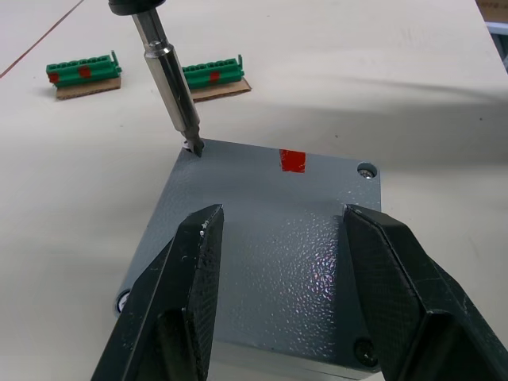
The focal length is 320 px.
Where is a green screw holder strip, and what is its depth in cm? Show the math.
Position in the image: (94, 69)
Endpoints: (48, 78), (118, 63)
Size in pixels = sqrt((118 - 48)^2 + (78 - 63)^2) = 72 px
Real size: about 4.9 cm
Depth = focal length * real size / size in pixels = 320 * 4.9 / 72 = 21.8 cm
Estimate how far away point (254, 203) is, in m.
0.106
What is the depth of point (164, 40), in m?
0.090
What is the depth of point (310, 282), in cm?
8.8
